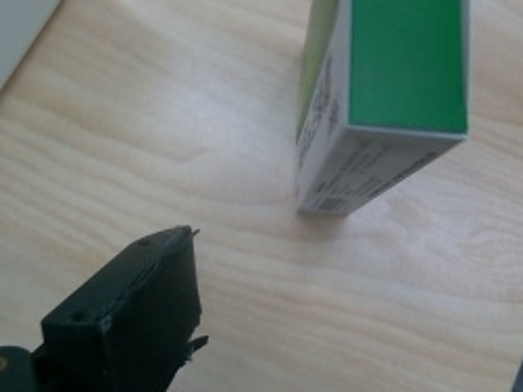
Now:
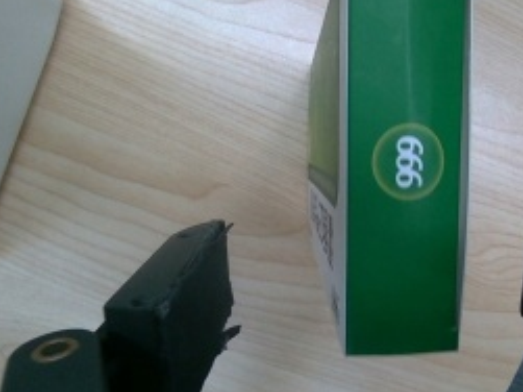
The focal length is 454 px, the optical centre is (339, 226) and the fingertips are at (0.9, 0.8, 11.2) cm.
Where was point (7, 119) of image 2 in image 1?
[0, 61]
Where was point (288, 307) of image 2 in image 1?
[269, 284]
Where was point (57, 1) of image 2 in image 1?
out of view
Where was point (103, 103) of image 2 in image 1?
[98, 63]
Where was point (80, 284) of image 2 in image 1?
[40, 245]
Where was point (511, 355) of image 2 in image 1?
[510, 352]
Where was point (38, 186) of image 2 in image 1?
[15, 138]
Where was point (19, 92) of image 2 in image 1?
[18, 39]
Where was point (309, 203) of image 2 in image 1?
[296, 159]
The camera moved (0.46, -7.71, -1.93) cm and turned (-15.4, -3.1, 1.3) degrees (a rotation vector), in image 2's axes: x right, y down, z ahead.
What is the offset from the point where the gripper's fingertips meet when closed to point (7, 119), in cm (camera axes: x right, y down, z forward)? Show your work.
Same point in image 1: (0, 61)
Lens distortion: small
Without the rotation = (0, 61) rotated by (15.4, 3.1, -1.3) degrees = (-14, -76)
Disparity in y = -76 - 119 = -195 px
Pixels from centre = -76 - 226 = -302 px
Depth = (focal length × move down - pixels from centre × move ahead) / disparity = (454 × (-7.71) - (-302) × (-1.93)) / (-195) = (-3500.34 - 582.86) / (-195) = -4083.2 / (-195) = 20.9 cm
Right of the camera ≈ -15.5 cm
Down from the camera ≈ -5.0 cm
Offset = (right, down, depth) - fingertips = (-15.5, -5.0, 20.9) - (0.9, 0.8, 11.2) = (-16.4, -5.8, 9.7) cm
Between the fingers? no
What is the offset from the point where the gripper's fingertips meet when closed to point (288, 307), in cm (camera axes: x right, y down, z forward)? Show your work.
Same point in image 1: (269, 284)
Lens distortion: small
Without the rotation = (269, 284) rotated by (15.4, 3.1, -1.3) degrees = (294, 163)
Disparity in y = 163 - 307 = -144 px
Pixels from centre = 163 - 226 = -63 px
Depth = (focal length × move down - pixels from centre × move ahead) / disparity = (454 × (-7.71) - (-63) × (-1.93)) / (-144) = (-3500.34 - 121.59) / (-144) = -3621.93 / (-144) = 25.2 cm
Right of the camera = (x - centre x) × depth / focal length = (288 - 339) × 25.2 / 454 = -2.8 cm
Down from the camera = (y - centre y) × depth / focal length = (307 - 226) × 25.2 / 454 = 4.5 cm
Offset = (right, down, depth) - fingertips = (-2.8, 4.5, 25.2) - (0.9, 0.8, 11.2) = (-3.7, 3.7, 14.0) cm
Between the fingers? no
